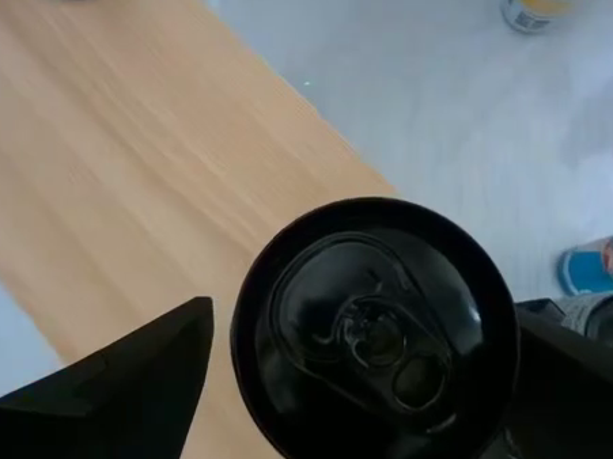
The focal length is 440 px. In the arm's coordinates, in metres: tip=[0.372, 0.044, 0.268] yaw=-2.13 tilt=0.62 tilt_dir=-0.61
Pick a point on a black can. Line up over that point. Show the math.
Black can: pixel (374, 338)
Going straight down, the gripper lands at: (339, 315)
Error right in the picture ≈ 0.004 m
Error up in the picture ≈ -0.007 m
Picture right, in the arm's axes = (cos(yaw), sin(yaw)) = (cos(-2.13), sin(-2.13)) = (-0.531, -0.848)
Picture up, in the arm's axes = (-sin(yaw), cos(yaw)) = (0.848, -0.531)
Move = error right × picture right + error up × picture up = 0.004 × (-0.531, -0.848) + (-0.007) × (0.848, -0.531) = (-0.008, 0.000) m
Target = tip + move = (0.372, 0.044) + (-0.008, 0.000) = (0.364, 0.044) m
Distance to move = √((-0.008)² + 0.000²) = 0.008 m
Lined up already (within 0.02 m)? 0.008 < 0.02, so yes
